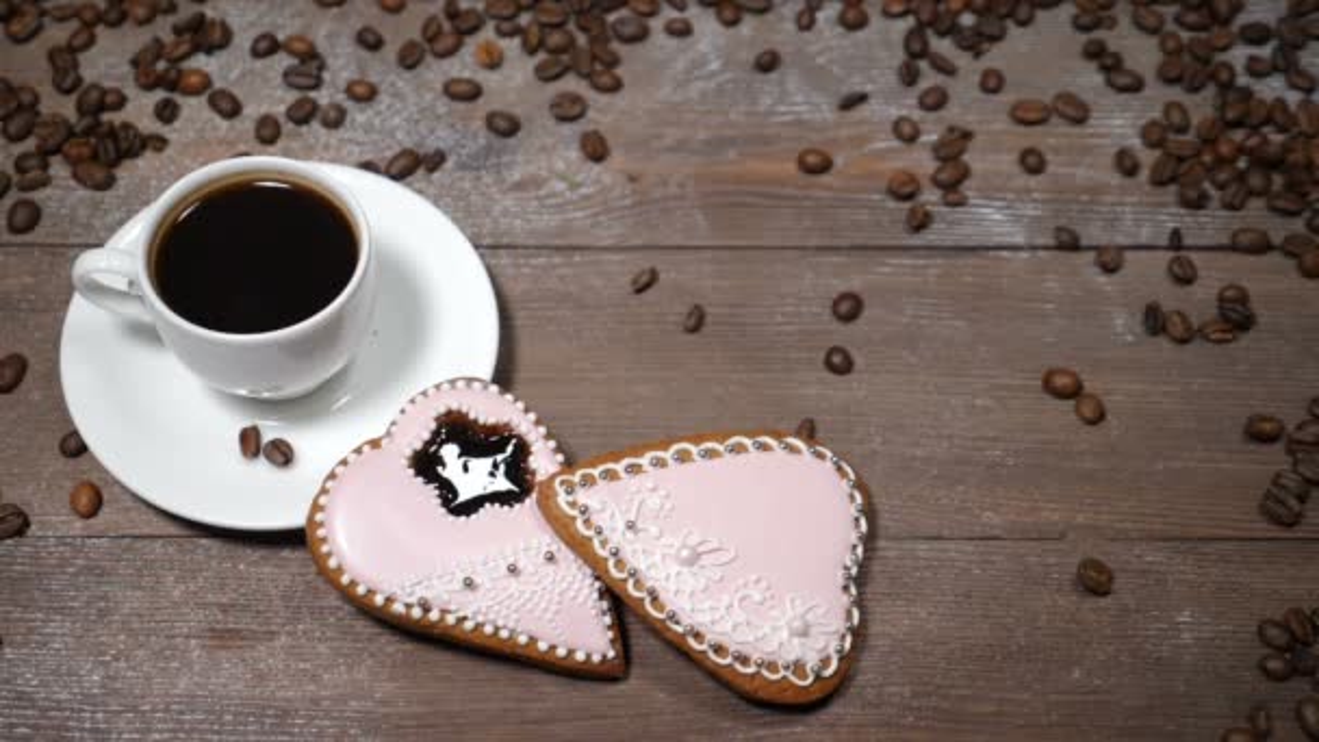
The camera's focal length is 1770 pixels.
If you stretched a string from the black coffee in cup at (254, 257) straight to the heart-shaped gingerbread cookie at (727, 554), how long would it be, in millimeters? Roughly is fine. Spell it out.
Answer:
One hundred seventy-four millimetres.
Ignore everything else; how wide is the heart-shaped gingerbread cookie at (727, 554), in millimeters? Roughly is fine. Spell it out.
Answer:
One hundred one millimetres.
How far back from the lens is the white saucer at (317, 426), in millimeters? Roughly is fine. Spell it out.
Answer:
Five hundred seventy-four millimetres.
